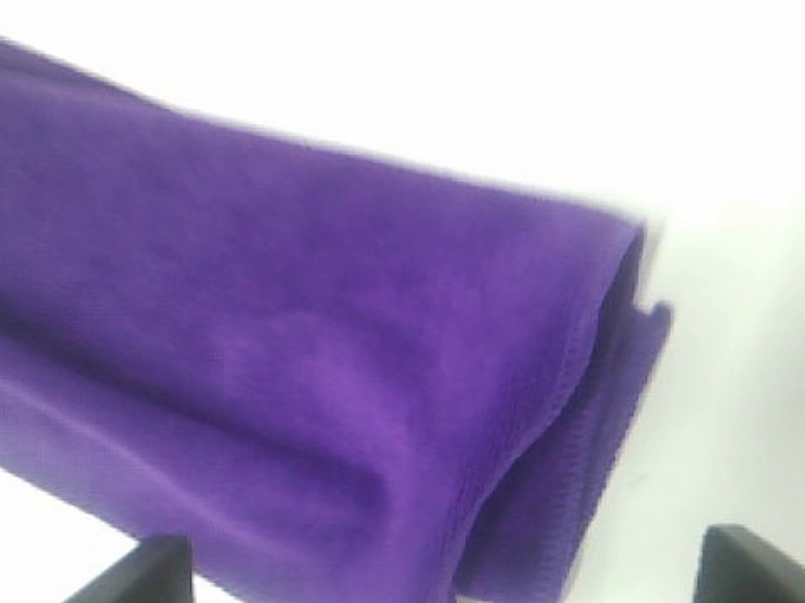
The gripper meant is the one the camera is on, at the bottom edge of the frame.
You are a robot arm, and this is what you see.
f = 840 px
(1) How far across, left or right, is the towel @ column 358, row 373 from the jaws? (in centimetres) Roughly is fine.
Solution: 2 centimeters to the left
(2) How much approach distance remains between the fingertips and the towel? (in centimetres) Roughly is fine.
Solution: 11 centimeters
